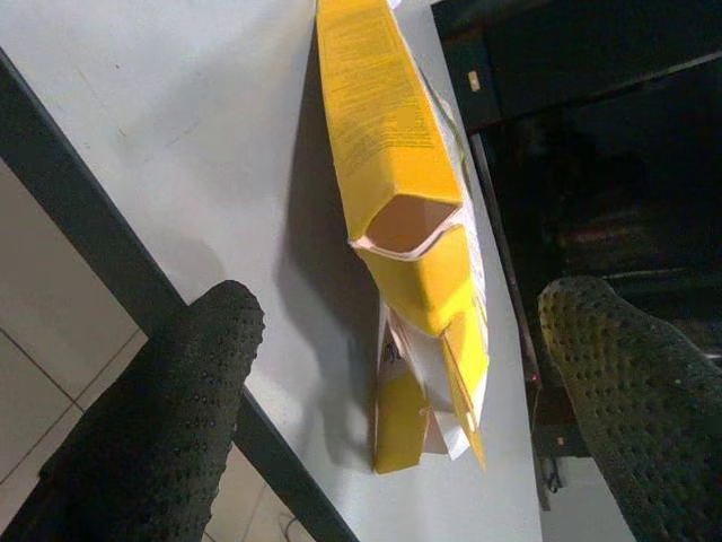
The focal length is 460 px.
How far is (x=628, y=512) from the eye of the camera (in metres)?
0.069

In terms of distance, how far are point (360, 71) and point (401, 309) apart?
0.315 feet

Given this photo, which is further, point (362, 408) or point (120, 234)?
point (362, 408)

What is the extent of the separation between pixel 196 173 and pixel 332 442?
3.78 inches

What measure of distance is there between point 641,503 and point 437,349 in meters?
0.062

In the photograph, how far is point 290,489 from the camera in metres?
0.142

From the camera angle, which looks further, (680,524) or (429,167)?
(429,167)

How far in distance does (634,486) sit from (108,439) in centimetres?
7.4

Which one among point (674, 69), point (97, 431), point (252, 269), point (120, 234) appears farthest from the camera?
point (674, 69)

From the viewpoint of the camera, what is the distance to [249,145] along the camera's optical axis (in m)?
0.141

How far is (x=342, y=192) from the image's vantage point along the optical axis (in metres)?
0.127

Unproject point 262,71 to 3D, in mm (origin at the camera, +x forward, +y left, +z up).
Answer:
(157, 35, 69)

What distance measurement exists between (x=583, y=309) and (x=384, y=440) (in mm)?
114

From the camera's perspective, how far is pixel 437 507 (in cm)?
23.1

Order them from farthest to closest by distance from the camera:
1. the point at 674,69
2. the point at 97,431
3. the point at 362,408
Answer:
the point at 674,69
the point at 362,408
the point at 97,431

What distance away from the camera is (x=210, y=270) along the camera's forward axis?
0.114 metres

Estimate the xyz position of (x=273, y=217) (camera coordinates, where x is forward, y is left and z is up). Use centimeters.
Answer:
(14.5, 2.8, 1.7)

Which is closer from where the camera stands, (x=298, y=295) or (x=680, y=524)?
(x=680, y=524)

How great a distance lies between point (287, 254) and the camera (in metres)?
0.147

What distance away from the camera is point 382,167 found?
12.2 centimetres

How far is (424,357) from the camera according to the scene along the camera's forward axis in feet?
0.412

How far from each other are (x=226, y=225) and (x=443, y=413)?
0.085 metres

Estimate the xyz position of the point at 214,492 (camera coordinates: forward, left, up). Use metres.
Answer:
(0.071, 0.023, -0.035)
